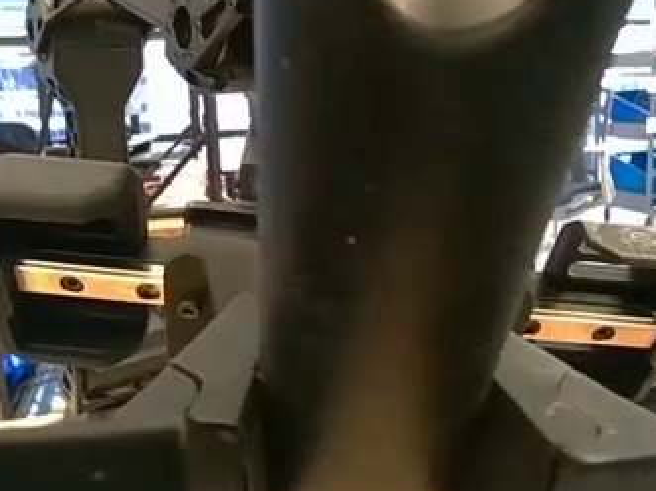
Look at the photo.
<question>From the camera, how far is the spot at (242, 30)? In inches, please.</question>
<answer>10 inches.</answer>
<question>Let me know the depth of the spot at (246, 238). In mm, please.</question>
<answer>158 millimetres.</answer>
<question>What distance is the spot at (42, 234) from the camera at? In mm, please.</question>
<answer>163 millimetres.</answer>
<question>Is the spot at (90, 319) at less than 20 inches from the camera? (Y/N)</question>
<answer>Y.</answer>
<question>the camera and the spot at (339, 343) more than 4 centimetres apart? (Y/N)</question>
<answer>Y.</answer>
